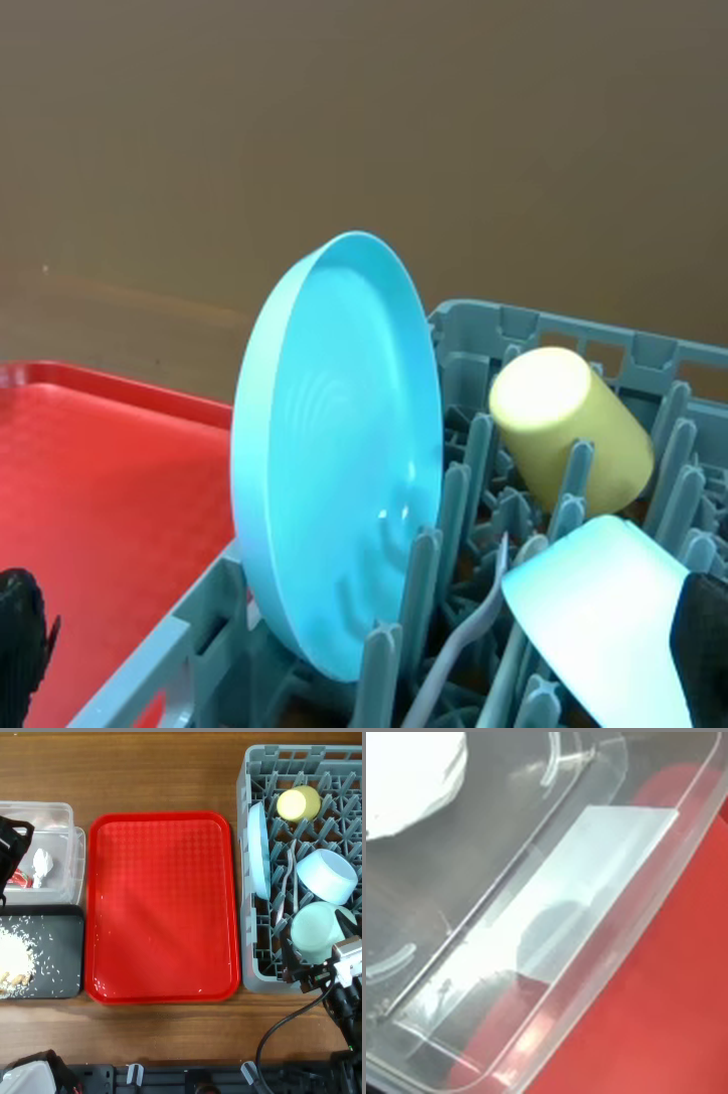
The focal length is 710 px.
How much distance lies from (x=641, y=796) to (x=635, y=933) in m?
0.08

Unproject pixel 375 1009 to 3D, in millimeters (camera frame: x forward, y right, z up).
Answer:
(304, -64, -38)

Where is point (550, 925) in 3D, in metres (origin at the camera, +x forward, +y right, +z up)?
(0.271, 0.002, -0.004)

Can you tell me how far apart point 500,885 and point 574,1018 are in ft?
0.36

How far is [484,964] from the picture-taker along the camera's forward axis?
301mm

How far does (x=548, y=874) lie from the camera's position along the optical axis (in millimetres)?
300

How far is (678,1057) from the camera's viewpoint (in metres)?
0.38

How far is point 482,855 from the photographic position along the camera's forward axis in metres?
0.32

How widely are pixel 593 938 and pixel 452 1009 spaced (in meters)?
0.09

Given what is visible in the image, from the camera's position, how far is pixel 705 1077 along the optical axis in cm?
39.0

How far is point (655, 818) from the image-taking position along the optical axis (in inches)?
10.59

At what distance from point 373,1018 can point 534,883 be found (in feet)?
0.27

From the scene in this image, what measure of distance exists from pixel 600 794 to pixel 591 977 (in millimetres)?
128

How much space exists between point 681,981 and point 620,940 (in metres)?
0.15

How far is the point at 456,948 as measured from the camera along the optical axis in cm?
31.6

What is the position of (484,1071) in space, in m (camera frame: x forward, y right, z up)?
(0.229, -0.017, -0.048)

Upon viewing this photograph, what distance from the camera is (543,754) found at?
33.3 centimetres

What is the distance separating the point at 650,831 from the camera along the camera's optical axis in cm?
26.4
